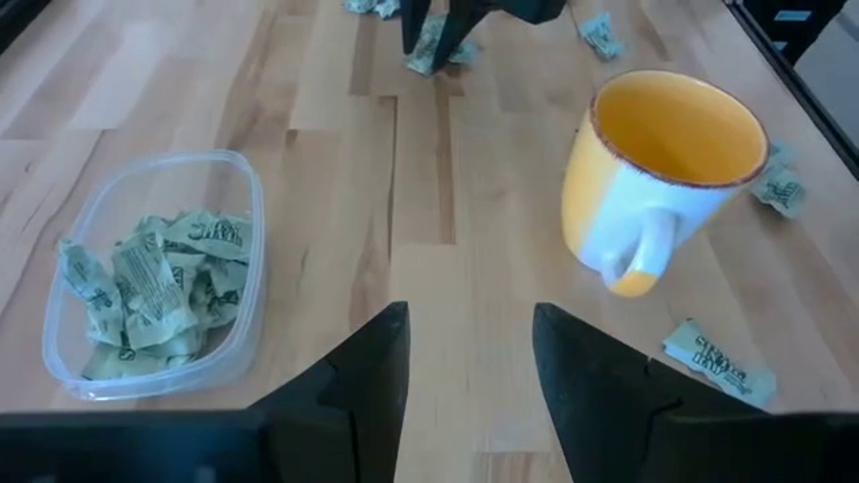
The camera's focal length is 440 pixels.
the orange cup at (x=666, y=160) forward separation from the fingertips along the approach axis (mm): 173
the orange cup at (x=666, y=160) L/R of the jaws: right
